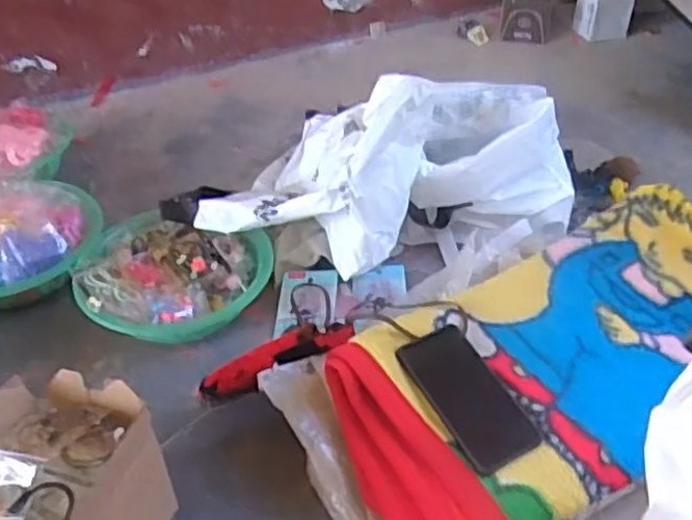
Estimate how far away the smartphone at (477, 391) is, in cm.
74.0
